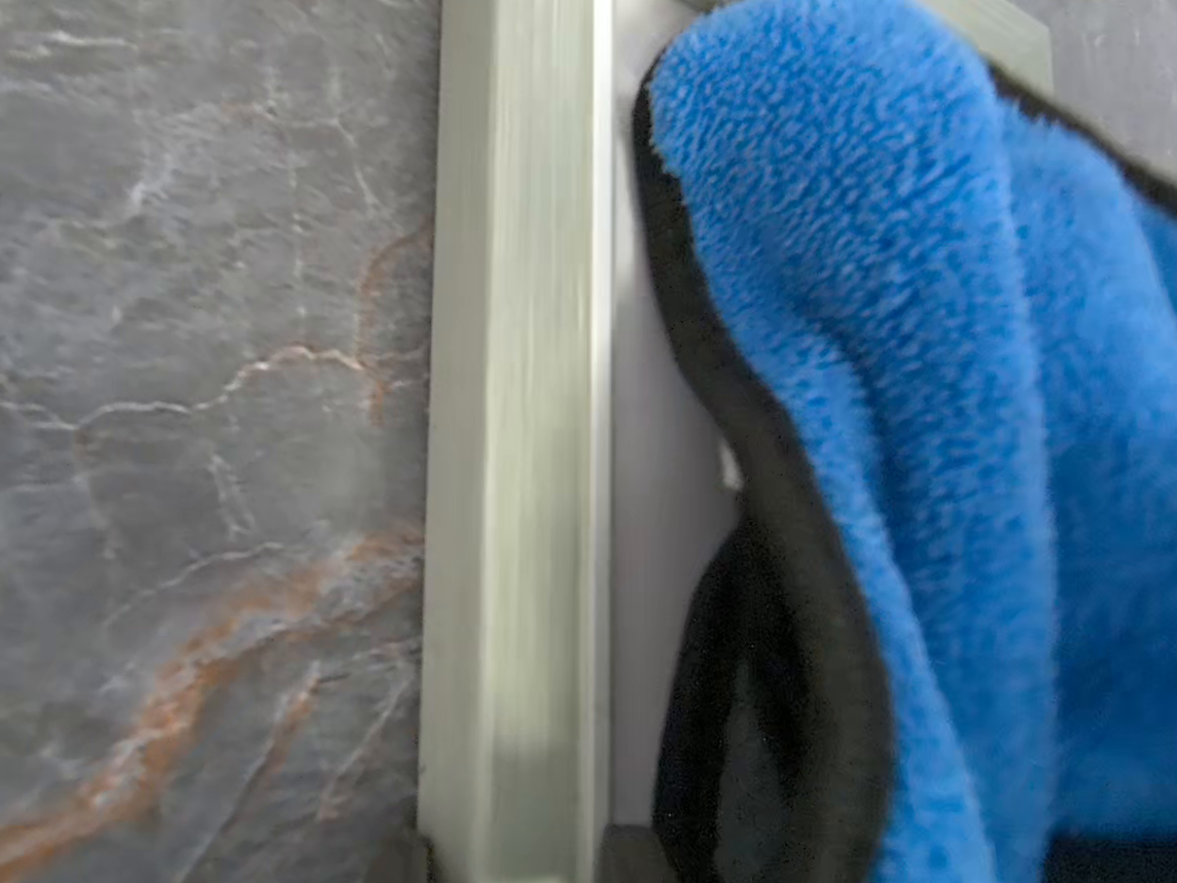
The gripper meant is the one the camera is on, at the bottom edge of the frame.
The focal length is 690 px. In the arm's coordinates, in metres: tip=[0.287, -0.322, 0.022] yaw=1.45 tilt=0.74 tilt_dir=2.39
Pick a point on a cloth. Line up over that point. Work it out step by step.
Cloth: pixel (939, 403)
Going straight down, the gripper lands at: (489, 868)
Gap right in the image ≈ 0.046 m
Gap up in the image ≈ 0.058 m
Image right, in the arm's axes = (cos(yaw), sin(yaw)) = (cos(1.45), sin(1.45)) = (0.121, 0.993)
Image up, in the arm's axes = (-sin(yaw), cos(yaw)) = (-0.993, 0.121)
Move = gap right × image right + gap up × image up = 0.046 × (0.121, 0.993) + 0.058 × (-0.993, 0.121) = (-0.052, 0.053) m
Goal = tip + move = (0.287, -0.322) + (-0.052, 0.053) = (0.235, -0.269) m
Distance to move = √((-0.052)² + 0.053²) = 0.074 m
Lined up before the move (within 0.02 m)? 0.074 ≥ 0.02, so no
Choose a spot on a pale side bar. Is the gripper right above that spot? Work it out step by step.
Pale side bar: pixel (506, 403)
Going straight down, the gripper lands at: (489, 868)
Gap right in the image ≈ -0.003 m
Gap up in the image ≈ 0.058 m
Image right, in the arm's axes = (cos(yaw), sin(yaw)) = (cos(1.45), sin(1.45)) = (0.121, 0.993)
Image up, in the arm's axes = (-sin(yaw), cos(yaw)) = (-0.993, 0.121)
Move = gap right × image right + gap up × image up = -0.003 × (0.121, 0.993) + 0.058 × (-0.993, 0.121) = (-0.058, 0.004) m
Goal = tip + move = (0.287, -0.322) + (-0.058, 0.004) = (0.229, -0.318) m
Distance to move = √((-0.058)² + 0.004²) = 0.058 m
Lined up (within 0.02 m)? 0.058 ≥ 0.02, so no
